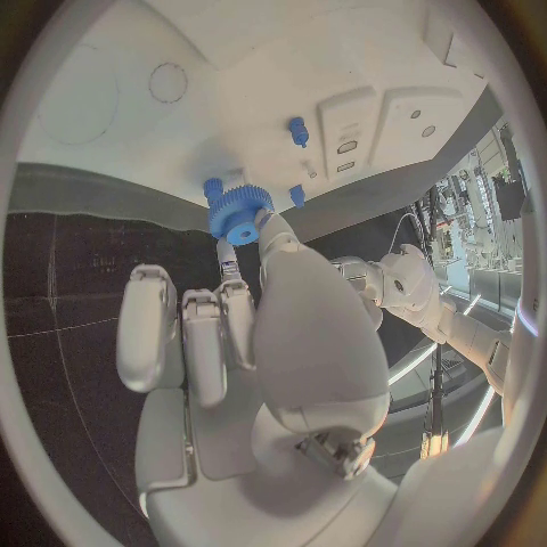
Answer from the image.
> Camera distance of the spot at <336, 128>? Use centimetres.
10.9 centimetres
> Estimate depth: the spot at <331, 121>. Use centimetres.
10.2 centimetres
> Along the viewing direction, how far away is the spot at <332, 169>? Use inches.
6.8 inches
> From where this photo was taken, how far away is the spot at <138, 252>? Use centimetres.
52.0 centimetres
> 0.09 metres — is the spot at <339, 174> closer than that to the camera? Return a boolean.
False
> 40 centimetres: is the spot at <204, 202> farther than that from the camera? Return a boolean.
False
